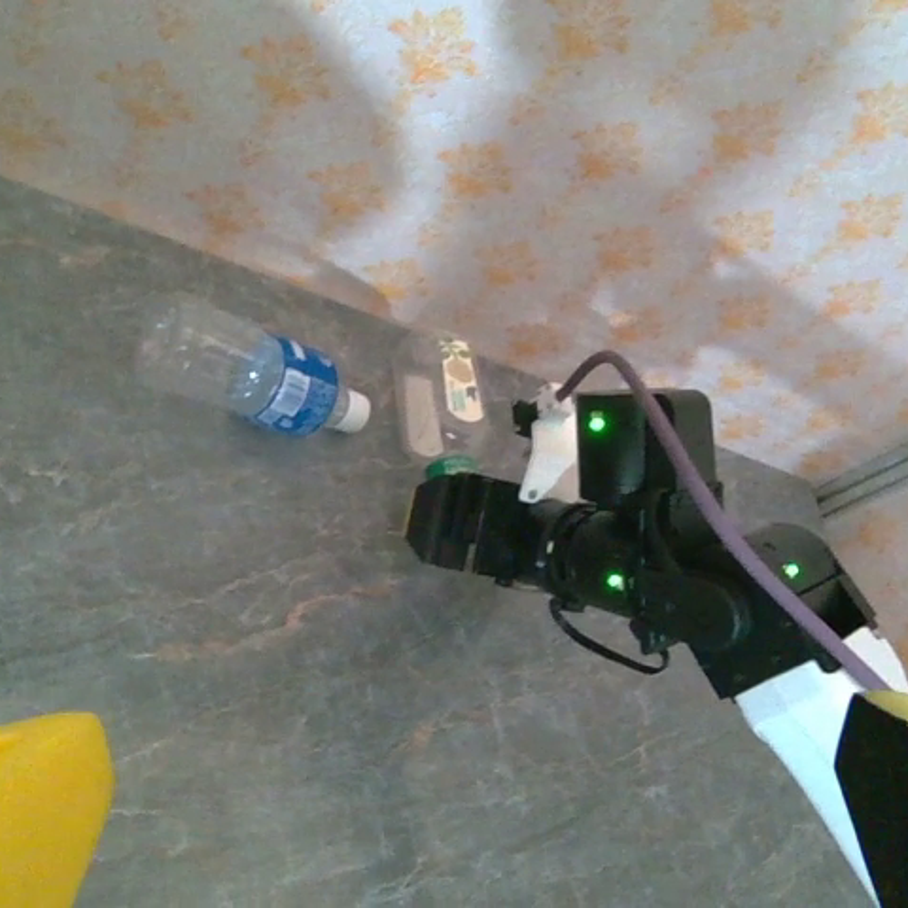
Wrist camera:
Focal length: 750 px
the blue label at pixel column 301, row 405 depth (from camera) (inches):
19.3
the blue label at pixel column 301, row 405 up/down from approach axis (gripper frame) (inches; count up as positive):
-4.4
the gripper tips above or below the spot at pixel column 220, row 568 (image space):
below
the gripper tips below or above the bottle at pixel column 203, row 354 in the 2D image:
below
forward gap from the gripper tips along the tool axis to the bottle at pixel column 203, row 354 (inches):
14.2
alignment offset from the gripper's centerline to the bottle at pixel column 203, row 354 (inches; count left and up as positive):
[6.5, -2.7]
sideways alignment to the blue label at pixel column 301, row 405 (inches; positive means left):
4.4
